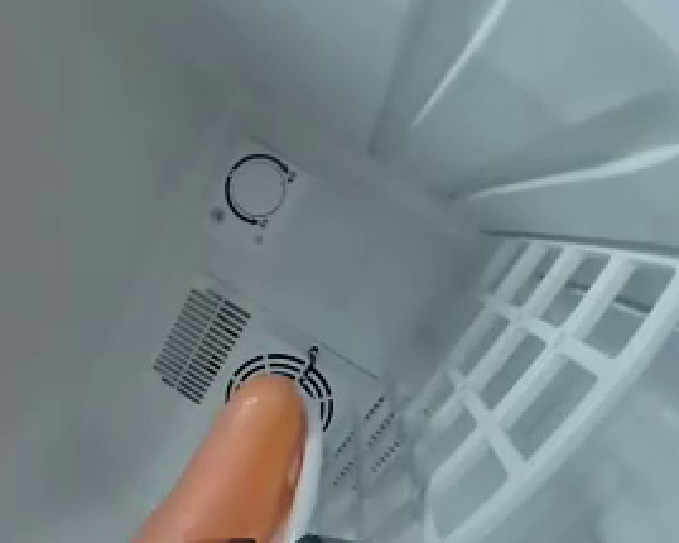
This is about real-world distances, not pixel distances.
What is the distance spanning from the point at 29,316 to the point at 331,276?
181 millimetres

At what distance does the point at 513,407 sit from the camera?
0.380ft

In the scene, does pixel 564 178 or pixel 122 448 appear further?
pixel 122 448

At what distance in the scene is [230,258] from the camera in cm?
25.6

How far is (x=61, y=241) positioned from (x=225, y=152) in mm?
124

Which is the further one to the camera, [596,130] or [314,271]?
[314,271]

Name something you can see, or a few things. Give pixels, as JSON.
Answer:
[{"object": "white wire rack", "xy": [559, 342]}, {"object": "food", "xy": [225, 460]}]

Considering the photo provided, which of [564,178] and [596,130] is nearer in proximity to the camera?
[596,130]

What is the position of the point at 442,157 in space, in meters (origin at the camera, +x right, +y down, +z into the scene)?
(0.043, -0.048, 0.162)

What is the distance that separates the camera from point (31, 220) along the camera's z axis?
0.128 metres

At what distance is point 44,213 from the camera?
134 millimetres

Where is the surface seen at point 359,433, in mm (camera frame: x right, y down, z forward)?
(17, 118, 266)

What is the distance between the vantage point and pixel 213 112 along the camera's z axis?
0.760 ft

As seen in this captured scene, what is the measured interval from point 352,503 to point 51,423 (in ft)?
0.802

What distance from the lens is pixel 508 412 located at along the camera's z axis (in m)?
0.116

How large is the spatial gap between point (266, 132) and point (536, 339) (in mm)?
198

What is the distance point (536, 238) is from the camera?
170 millimetres

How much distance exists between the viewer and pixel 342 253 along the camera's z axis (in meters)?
0.253
